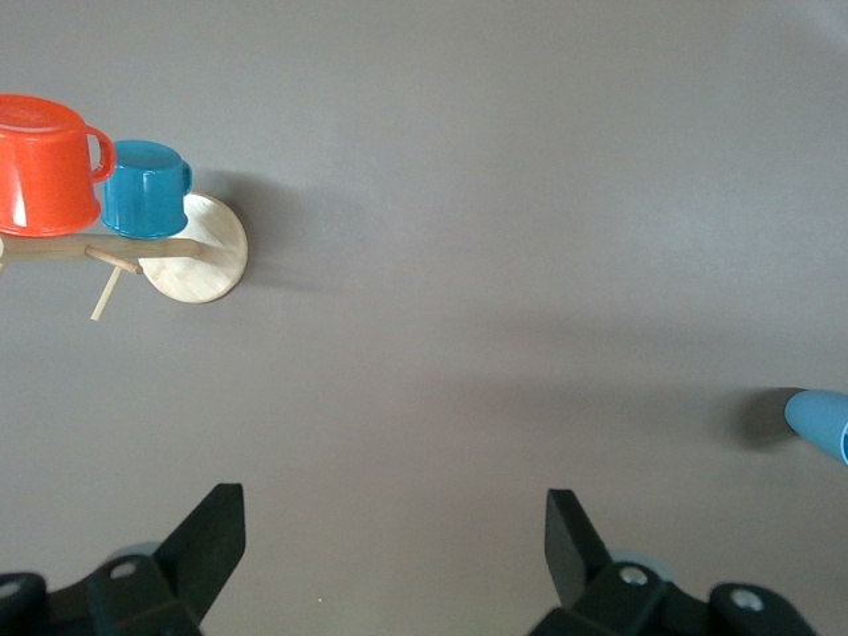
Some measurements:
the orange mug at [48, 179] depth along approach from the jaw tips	7.1 inches
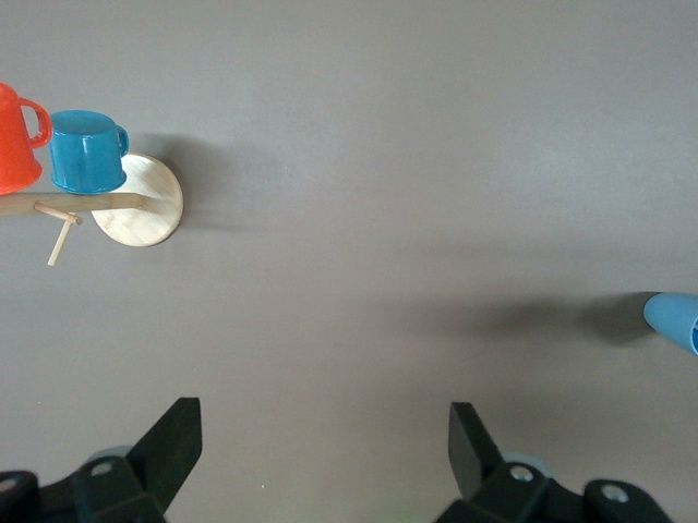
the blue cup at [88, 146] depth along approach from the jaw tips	11.4 inches
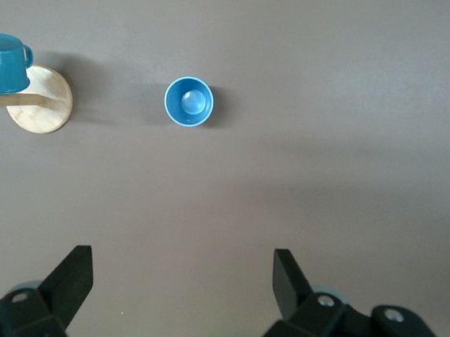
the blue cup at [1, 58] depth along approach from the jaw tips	11.4 inches
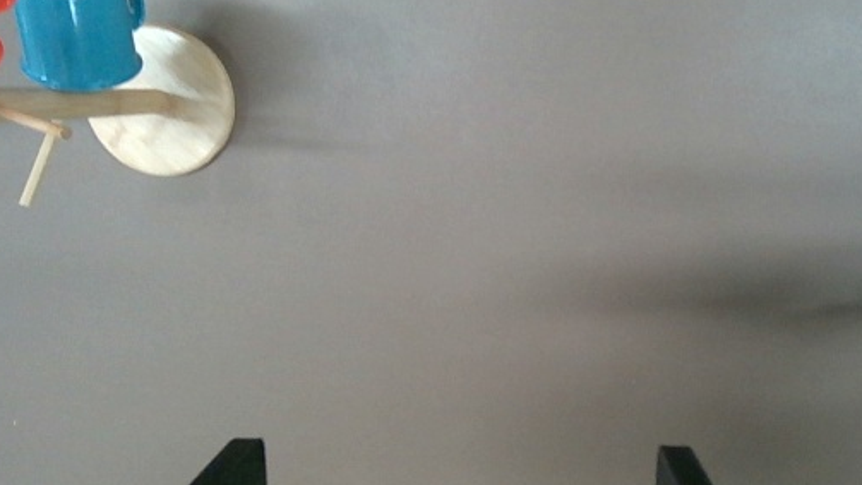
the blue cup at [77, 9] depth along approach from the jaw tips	10.9 inches
